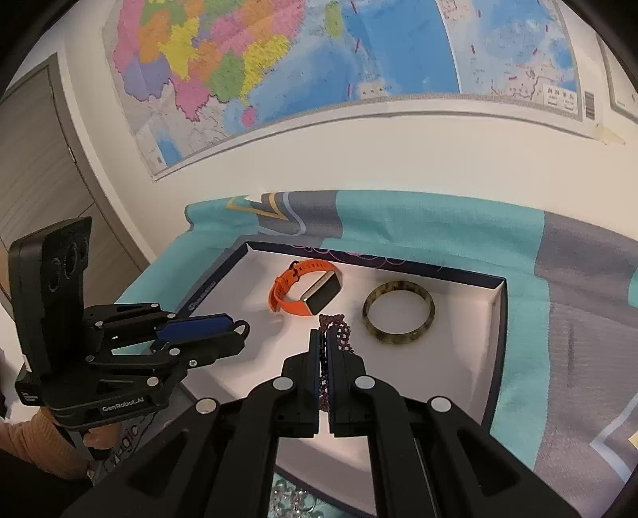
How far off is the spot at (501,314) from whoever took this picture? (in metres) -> approximately 0.143 metres
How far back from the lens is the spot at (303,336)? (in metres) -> approximately 0.213 metres
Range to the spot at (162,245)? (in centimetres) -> approximately 97.1 centimetres
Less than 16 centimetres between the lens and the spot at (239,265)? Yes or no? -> no
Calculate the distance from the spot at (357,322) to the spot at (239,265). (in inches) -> approximately 6.9 inches
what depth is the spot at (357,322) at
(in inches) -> approximately 8.1 inches
